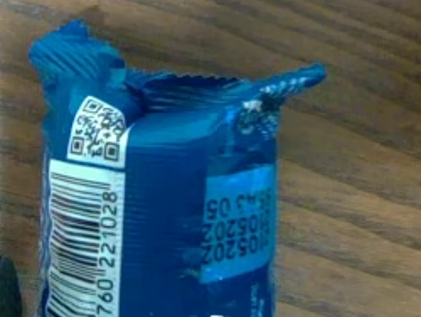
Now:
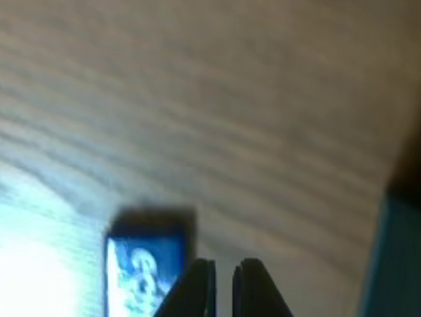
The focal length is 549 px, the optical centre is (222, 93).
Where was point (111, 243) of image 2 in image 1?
out of view
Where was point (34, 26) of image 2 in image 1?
out of view
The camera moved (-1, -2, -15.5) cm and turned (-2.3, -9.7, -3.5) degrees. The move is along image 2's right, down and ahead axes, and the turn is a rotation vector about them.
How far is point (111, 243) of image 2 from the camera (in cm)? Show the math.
Match in image 1: out of view, so can't triangulate
Estimated depth ≈ 26.3 cm
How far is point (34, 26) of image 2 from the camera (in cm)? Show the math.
Match in image 1: out of view, so can't triangulate
Estimated depth ≈ 27.4 cm
